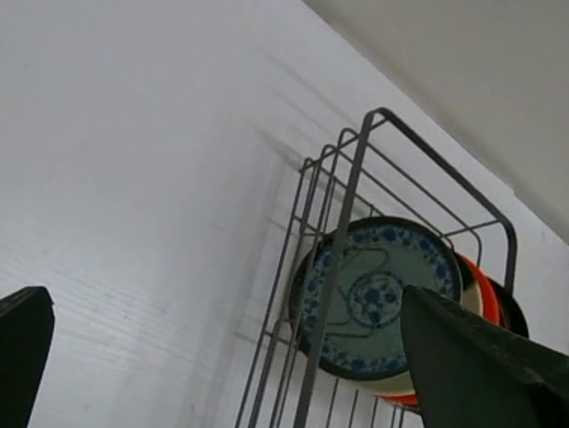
Input: Quick one: the spot at (422, 68) or the spot at (68, 353), which is farther out from the camera? Tell me briefly.
Output: The spot at (422, 68) is deeper.
Input: Please report the distance between the lens and the spot at (514, 35). Round it. Tell me briefly.
Output: It's about 62 cm away.
Input: Looking at this photo, is the spot at (422, 23) farther from the camera than the spot at (511, 345)? True or false?
Output: true
